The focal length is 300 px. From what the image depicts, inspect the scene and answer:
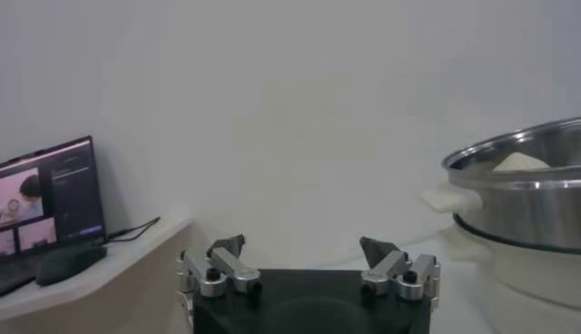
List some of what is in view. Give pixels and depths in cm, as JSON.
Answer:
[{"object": "laptop", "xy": [48, 204], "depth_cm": 72.7}, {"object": "side desk", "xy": [101, 273], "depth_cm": 43.5}]

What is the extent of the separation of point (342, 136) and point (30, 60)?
80.4 cm

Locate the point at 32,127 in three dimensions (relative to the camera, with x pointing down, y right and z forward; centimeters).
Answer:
(-10.5, -67.2, 76.4)

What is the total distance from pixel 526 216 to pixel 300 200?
1.550 ft

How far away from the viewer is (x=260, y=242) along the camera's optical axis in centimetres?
72.5

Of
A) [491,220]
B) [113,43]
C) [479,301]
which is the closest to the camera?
[491,220]

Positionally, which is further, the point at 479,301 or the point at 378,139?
the point at 378,139

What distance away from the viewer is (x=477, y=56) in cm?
63.2

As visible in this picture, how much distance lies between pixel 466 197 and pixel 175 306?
0.737 m

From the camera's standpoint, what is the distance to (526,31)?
61.6cm

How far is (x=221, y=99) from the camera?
70.2 centimetres

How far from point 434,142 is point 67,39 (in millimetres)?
912

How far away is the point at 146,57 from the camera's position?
713 mm

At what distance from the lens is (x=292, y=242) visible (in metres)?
0.716

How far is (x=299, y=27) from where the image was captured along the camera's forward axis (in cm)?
66.6

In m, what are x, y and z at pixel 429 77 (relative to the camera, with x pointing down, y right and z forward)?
(-0.197, 0.300, 0.647)

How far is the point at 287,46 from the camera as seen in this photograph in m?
0.674

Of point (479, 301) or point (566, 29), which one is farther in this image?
point (566, 29)
